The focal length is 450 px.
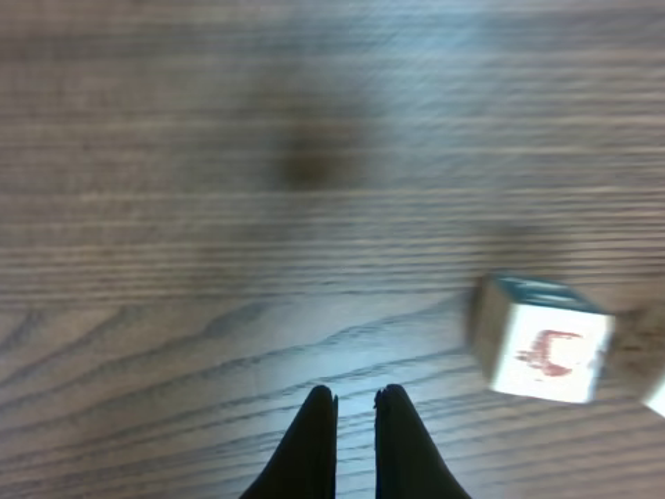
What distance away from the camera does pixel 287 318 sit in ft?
0.542

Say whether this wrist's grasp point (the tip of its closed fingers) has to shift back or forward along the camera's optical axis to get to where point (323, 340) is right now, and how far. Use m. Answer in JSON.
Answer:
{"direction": "forward", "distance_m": 0.072}

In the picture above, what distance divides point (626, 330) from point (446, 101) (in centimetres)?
11.0

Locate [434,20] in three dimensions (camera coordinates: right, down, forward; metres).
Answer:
(0.032, -0.072, 0.139)

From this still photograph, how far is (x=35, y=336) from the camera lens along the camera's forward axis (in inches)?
6.62

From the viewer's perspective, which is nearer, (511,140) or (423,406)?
(511,140)

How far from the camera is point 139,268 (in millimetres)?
161

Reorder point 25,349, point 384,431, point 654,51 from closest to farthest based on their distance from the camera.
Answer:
point 384,431
point 654,51
point 25,349

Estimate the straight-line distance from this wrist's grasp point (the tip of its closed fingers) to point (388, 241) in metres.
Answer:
0.074

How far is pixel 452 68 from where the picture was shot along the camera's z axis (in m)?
0.143

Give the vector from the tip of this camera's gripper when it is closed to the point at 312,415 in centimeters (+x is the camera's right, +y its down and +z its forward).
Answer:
(-0.6, -0.5, -1.7)

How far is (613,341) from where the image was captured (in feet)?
0.544

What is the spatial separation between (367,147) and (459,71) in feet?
0.124

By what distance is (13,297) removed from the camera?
0.164 meters

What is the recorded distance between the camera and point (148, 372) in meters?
0.172

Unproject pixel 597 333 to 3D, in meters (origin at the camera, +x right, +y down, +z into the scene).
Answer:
(0.080, 0.025, 0.131)

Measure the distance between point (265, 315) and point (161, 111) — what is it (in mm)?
77

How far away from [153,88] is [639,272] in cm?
18.0

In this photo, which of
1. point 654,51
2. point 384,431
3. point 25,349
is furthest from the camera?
point 25,349

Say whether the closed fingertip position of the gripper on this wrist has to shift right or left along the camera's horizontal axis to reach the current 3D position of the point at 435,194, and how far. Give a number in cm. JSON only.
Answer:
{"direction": "right", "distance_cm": 3.2}

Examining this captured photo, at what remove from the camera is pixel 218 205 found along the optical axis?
6.10 inches

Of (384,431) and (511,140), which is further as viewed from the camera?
(511,140)

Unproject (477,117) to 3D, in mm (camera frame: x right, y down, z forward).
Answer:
(48, -44, 146)

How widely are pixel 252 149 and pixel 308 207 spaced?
0.026 metres

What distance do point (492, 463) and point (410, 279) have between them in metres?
0.088

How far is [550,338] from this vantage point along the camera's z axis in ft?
0.435

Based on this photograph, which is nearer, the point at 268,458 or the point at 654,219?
the point at 654,219
